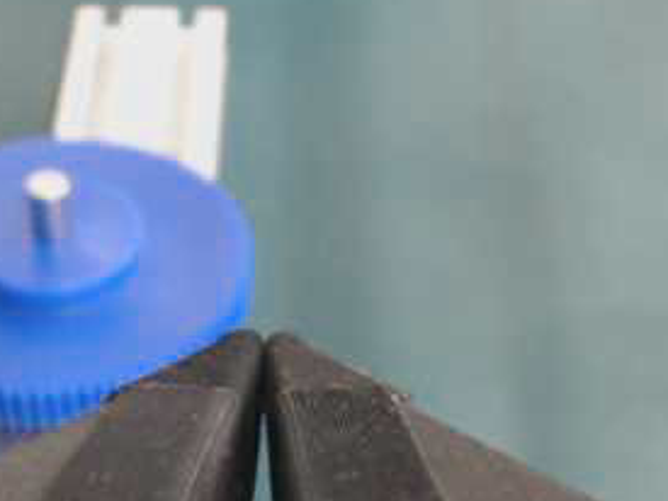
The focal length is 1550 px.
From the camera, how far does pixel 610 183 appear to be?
2.097 feet

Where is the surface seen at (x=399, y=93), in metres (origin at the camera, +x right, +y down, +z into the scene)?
(0.029, -0.069, 0.682)

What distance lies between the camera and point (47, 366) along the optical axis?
46.1 centimetres

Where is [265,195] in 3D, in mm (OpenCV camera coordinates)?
(-27, -22, 623)

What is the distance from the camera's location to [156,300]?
485 mm

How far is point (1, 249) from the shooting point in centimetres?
48.5

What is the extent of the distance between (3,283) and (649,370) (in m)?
0.231

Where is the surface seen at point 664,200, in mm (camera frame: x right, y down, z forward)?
(134, -20, 633)

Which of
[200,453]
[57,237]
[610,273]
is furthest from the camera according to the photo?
[610,273]

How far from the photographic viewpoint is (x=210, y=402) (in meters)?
0.136

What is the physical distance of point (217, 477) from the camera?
132 millimetres

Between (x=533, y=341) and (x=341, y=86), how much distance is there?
0.578 feet

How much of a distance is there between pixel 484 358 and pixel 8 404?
0.179m

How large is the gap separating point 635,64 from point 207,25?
195 mm

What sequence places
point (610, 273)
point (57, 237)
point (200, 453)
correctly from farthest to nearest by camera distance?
point (610, 273), point (57, 237), point (200, 453)

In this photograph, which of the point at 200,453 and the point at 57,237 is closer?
the point at 200,453

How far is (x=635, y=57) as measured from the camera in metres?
0.714

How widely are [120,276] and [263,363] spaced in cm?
33.8

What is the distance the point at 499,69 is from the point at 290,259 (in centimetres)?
16.4

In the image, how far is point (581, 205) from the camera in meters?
0.628

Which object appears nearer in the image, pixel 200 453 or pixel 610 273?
pixel 200 453

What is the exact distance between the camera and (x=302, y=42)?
28.15 inches
